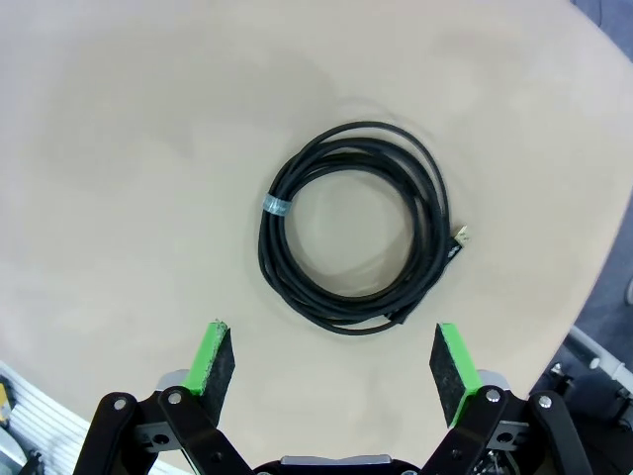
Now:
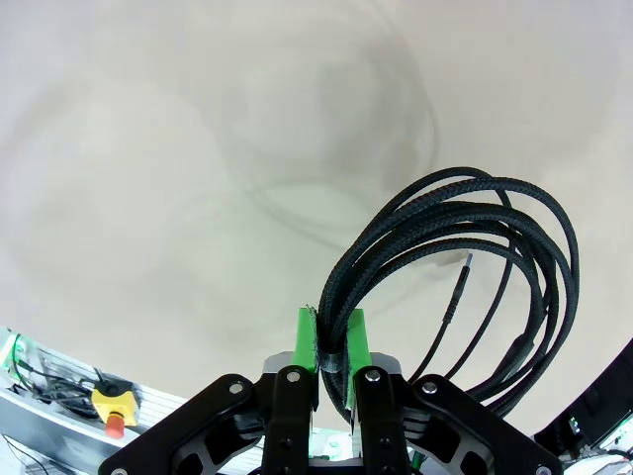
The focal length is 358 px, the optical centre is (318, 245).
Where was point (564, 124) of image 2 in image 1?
[266, 53]
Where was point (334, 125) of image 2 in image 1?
[64, 85]
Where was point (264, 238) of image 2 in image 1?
[23, 181]
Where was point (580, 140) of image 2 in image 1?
[294, 67]
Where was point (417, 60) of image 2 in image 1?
[120, 28]
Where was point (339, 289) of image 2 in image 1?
moved
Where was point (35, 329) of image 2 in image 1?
out of view
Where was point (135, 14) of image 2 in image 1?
out of view
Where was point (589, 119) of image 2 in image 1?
[307, 44]
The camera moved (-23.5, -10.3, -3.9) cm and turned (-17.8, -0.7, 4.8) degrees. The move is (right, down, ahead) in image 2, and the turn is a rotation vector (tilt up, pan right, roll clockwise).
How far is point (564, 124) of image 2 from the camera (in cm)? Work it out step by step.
Match in image 1: (266, 53)
Lens distortion: too large to triangulate
Depth ~ 21.4 cm
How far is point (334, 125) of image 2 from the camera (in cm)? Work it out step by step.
Match in image 1: (64, 85)
Lens distortion: too large to triangulate
Depth ~ 21.8 cm
